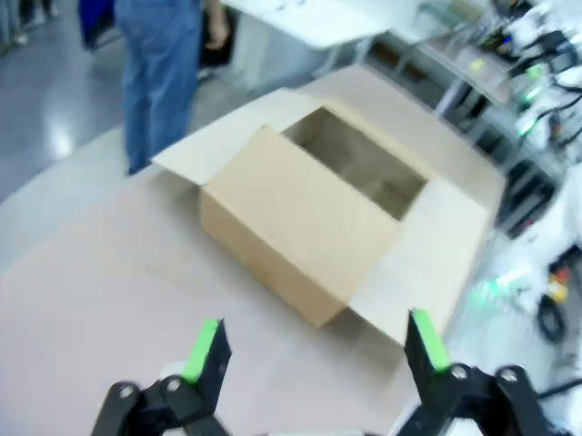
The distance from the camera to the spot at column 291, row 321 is 0.465 m.
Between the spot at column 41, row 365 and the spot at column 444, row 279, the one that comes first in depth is the spot at column 41, row 365.
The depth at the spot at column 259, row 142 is 0.439 m.
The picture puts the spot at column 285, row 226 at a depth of 0.411 m.
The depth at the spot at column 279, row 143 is 0.437 m.
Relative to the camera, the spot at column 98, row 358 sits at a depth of 0.358 m.
